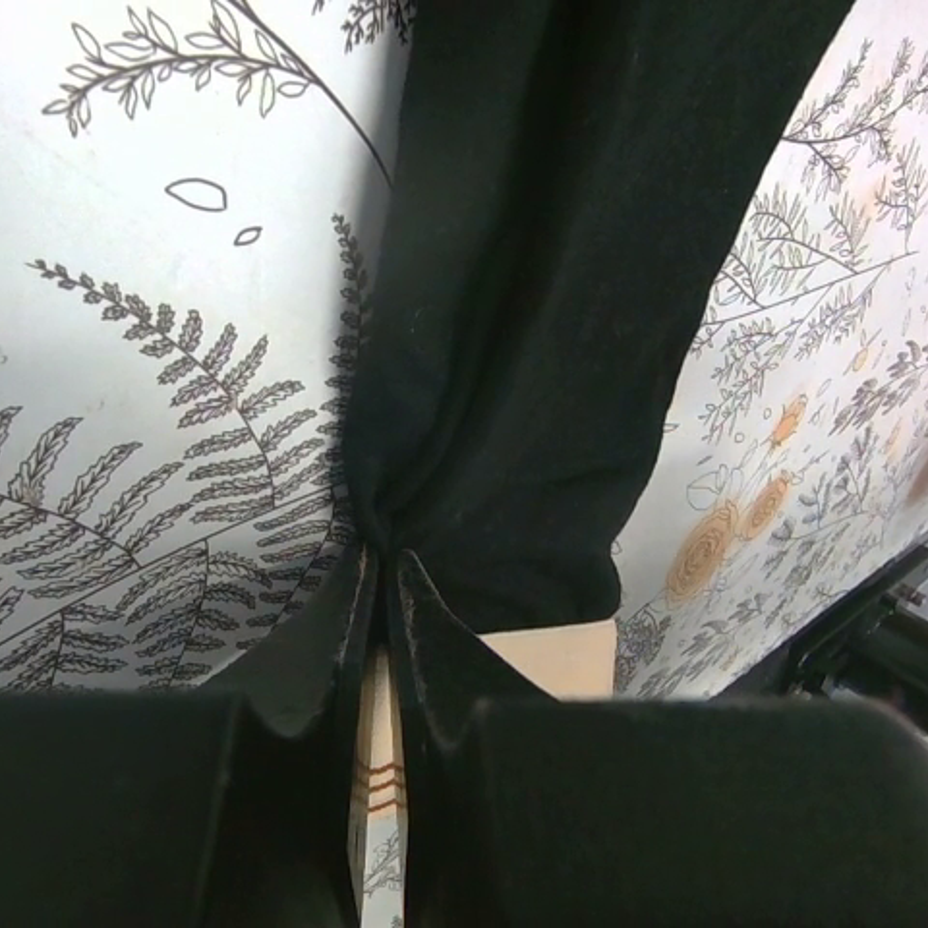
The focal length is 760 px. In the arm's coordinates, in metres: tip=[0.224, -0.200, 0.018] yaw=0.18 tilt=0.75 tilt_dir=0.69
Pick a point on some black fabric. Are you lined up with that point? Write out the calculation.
Black fabric: pixel (584, 144)
Where the gripper would land if lowered straight down: (367, 552)
Error right in the picture ~ 0.029 m
Error up in the picture ~ 0.076 m
Picture right, in the arm's axes = (cos(yaw), sin(yaw)) = (cos(0.18), sin(0.18)) = (0.984, 0.179)
Picture up, in the arm's axes = (-sin(yaw), cos(yaw)) = (-0.179, 0.984)
Move = error right * picture right + error up * picture up = 0.029 * (0.984, 0.179) + 0.076 * (-0.179, 0.984) = (0.015, 0.080) m
Target = tip + move = (0.224, -0.200) + (0.015, 0.080) = (0.239, -0.120) m
Distance to move = sqrt(0.015**2 + 0.080**2) = 0.081 m
Lined up (within 0.02 m)? 0.081 >= 0.02, so no
